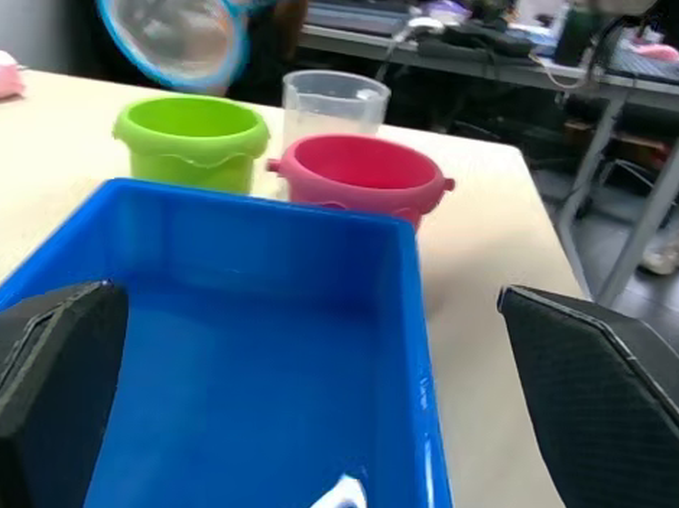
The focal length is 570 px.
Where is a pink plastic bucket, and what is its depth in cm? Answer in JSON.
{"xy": [343, 162], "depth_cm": 45.6}
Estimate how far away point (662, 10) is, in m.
0.36
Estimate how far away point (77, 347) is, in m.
0.07
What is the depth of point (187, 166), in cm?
40.9
